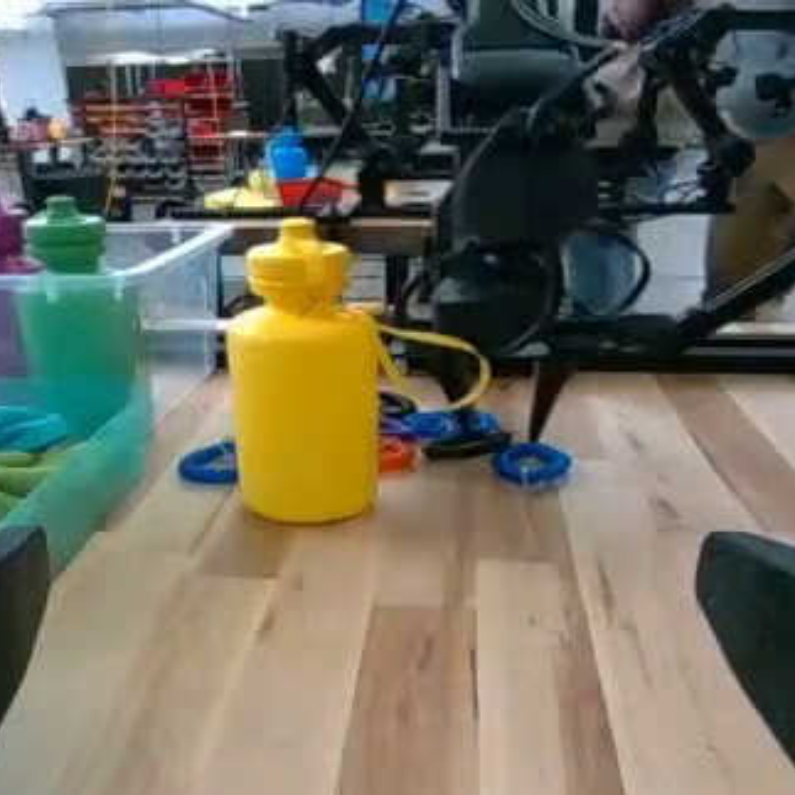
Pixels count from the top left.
Quick one: tapping the yellow bottle at (301,343) to move it nearer the green bottle at (77,308). right or left side, as seen in the image?
Answer: Right
Told to pick the object farther left in the photo, which should the robot choose: the green bottle at (77,308) or the yellow bottle at (301,343)?
Answer: The green bottle
